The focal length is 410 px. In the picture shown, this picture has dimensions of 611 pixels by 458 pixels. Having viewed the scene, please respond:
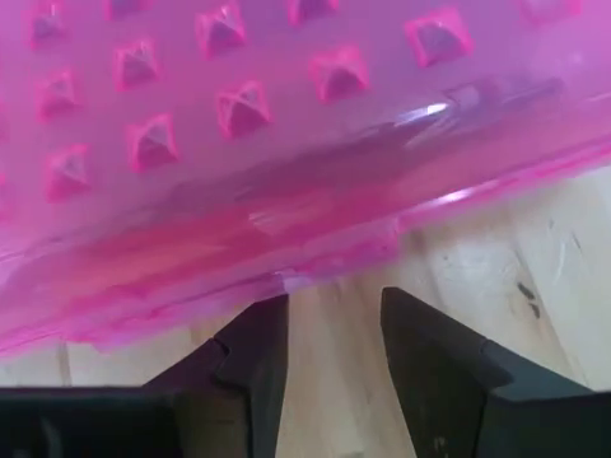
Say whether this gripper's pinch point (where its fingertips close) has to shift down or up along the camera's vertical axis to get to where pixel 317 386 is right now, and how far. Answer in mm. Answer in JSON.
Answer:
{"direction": "down", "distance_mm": 29}

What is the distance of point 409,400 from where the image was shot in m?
0.086

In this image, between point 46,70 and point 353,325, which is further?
point 353,325

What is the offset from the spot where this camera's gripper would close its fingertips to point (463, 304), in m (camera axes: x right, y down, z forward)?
(0.040, 0.003, 0.015)

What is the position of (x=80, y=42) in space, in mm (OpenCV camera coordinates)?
(-43, -36, 78)

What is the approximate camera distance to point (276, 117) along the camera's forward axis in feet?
0.228

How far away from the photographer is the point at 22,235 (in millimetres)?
71

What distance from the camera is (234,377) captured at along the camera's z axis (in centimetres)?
6.0

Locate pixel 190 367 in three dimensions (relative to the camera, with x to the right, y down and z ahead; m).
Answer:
(-0.018, 0.021, 0.063)

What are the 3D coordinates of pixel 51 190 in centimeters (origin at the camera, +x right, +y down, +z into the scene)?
(-4.5, -0.7, 7.2)

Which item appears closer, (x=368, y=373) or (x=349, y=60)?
(x=349, y=60)

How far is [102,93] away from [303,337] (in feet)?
0.289

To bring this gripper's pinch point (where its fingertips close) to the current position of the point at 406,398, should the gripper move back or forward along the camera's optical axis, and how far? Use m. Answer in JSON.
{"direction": "back", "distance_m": 0.021}

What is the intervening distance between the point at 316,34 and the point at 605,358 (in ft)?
0.383

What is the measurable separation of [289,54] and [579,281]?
0.107 meters

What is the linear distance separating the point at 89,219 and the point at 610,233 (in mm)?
138

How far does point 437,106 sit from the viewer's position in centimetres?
6.7

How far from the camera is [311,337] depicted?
128mm

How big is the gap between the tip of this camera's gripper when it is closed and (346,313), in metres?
0.021

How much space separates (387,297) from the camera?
3.95 inches

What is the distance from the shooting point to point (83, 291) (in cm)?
7.5

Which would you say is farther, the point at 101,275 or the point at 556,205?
the point at 556,205

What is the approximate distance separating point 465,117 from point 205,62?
0.046m

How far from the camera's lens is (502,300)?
123mm

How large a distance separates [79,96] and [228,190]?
0.115 feet
